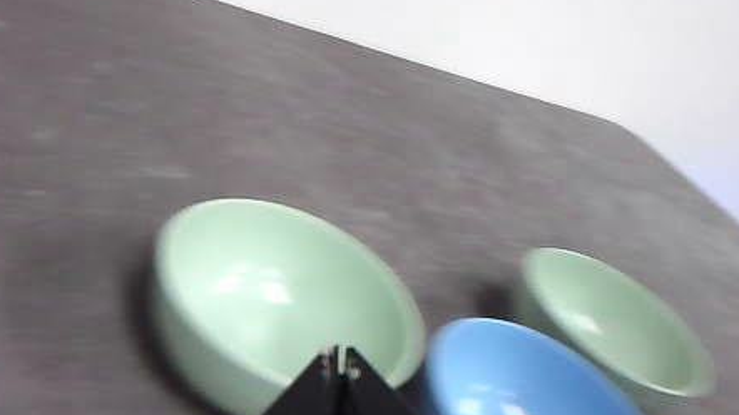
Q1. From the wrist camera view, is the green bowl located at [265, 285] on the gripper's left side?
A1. Yep.

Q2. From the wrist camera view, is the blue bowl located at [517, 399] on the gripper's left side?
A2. Nope.

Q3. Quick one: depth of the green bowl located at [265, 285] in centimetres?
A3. Around 42.3 cm.

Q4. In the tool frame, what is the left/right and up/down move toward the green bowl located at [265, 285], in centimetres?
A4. Left 4.1 cm / down 11.1 cm.

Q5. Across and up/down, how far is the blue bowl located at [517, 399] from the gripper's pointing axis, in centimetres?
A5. Right 10.5 cm / down 18.2 cm.

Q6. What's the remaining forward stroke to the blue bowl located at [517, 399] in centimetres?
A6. Around 26.6 cm.

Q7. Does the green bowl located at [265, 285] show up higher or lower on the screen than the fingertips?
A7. Higher.

